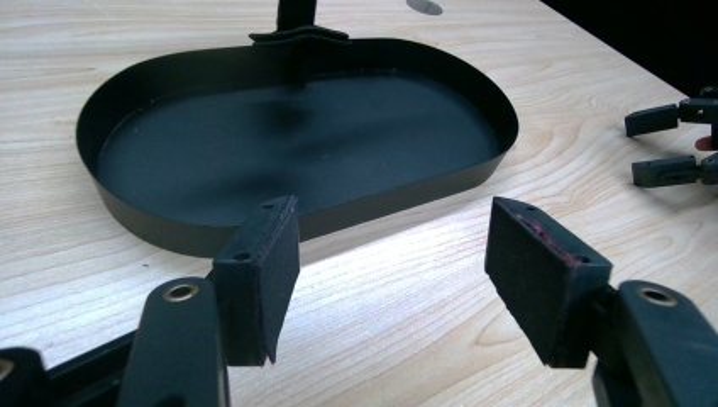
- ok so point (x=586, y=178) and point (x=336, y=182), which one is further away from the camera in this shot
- point (x=586, y=178)
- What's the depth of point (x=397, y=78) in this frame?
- 339 millimetres
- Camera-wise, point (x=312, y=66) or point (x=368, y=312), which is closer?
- point (x=368, y=312)
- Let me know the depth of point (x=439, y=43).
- 414 millimetres
